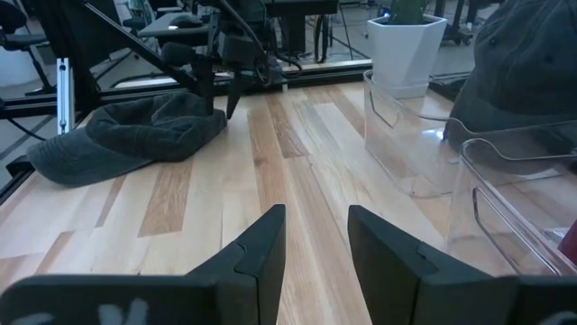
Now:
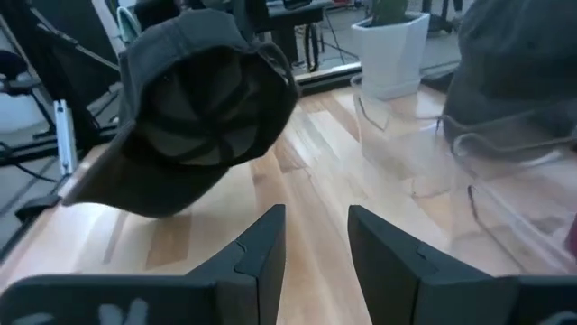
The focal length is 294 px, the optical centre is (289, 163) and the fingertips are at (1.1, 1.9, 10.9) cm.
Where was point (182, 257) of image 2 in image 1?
[177, 228]
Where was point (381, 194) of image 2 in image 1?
[381, 190]
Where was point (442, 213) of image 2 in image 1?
[440, 214]
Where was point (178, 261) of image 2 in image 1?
[173, 232]
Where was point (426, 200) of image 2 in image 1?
[425, 201]
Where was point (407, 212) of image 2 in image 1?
[405, 210]
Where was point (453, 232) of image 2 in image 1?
[452, 232]
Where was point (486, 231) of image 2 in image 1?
[485, 234]
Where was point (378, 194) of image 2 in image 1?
[378, 190]
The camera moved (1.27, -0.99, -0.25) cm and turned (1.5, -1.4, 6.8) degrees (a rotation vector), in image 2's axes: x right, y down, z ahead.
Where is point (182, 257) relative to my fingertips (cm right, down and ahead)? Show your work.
In image 1: (177, 228)
Lens distortion: small, but the shift is too small to rely on once the turn is undone
Depth by eye ≈ 31.9 cm
Right of the camera = (x − centre x) × depth ÷ focal length = (182 − 289) × 31.9 ÷ 294 = -11.6 cm
Down from the camera = (y − centre y) × depth ÷ focal length = (257 − 163) × 31.9 ÷ 294 = 10.2 cm
From the fingertips = (right, down, depth) − fingertips = (-11.6, 10.2, 31.9) − (1.1, 1.9, 10.9) = (-12.7, 8.3, 21.0) cm
Is that point where the fingertips would close? no
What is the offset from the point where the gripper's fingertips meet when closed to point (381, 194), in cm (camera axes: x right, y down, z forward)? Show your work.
In image 1: (381, 190)
Lens distortion: small
With the camera's turn undone = (381, 190) rotated by (-1.5, 1.4, -6.8) degrees = (392, 186)
Shift in x = 392 − 381 = 11 px
Pixels from centre = 392 − 289 = 103 px
Depth = (focal length × move right − pixels from centre × move ahead) ÷ shift = (294 × 1.27 − 103 × (-0.25)) ÷ 11 = (373.38 − (-25.75)) ÷ 11 = 399.13 ÷ 11 = 36.3 cm
Right of the camera = (x − centre x) × depth ÷ focal length = (381 − 289) × 36.3 ÷ 294 = 11.4 cm
Down from the camera = (y − centre y) × depth ÷ focal length = (194 − 163) × 36.3 ÷ 294 = 3.8 cm
From the fingertips = (right, down, depth) − fingertips = (11.4, 3.8, 36.3) − (1.1, 1.9, 10.9) = (10.3, 1.9, 25.4) cm
Is that point where the fingertips would close? no
